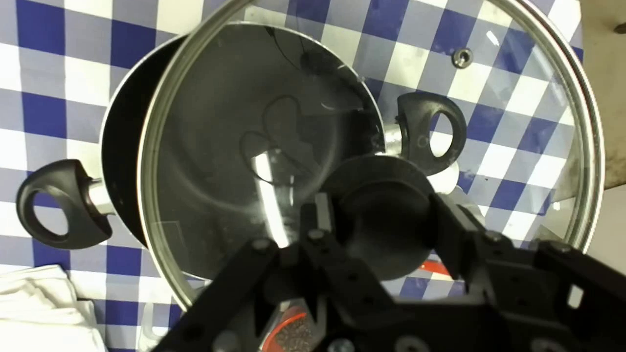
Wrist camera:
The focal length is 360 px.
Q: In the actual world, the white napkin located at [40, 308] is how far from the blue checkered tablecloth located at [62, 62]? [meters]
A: About 0.288 metres
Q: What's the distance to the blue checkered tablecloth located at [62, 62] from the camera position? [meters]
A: About 0.347 metres
